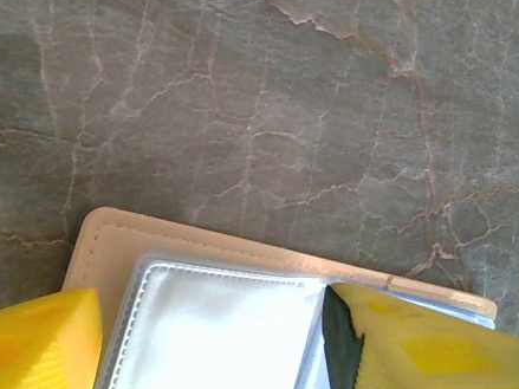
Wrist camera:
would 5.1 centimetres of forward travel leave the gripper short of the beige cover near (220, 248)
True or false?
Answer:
False
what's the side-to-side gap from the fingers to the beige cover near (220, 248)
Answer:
Right: 0.3 centimetres
